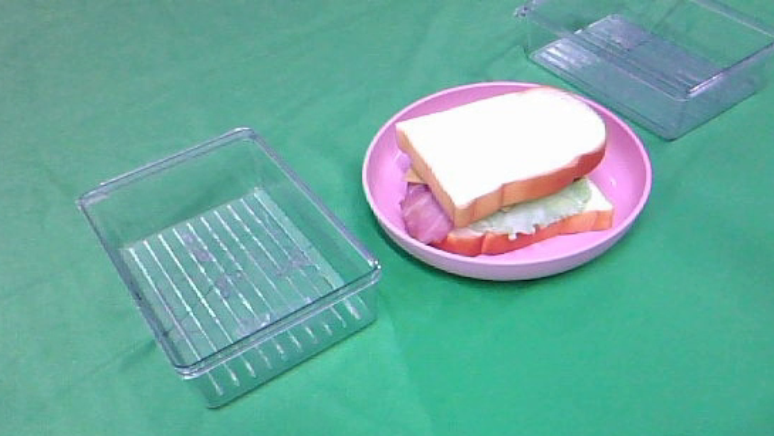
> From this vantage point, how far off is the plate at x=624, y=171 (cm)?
52.2 cm or so.
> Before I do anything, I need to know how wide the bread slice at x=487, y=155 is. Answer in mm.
133 mm wide.
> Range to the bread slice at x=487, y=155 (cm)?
The depth is 48.1 cm.
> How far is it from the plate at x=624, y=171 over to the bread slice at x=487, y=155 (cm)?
Close to 11.2 cm.
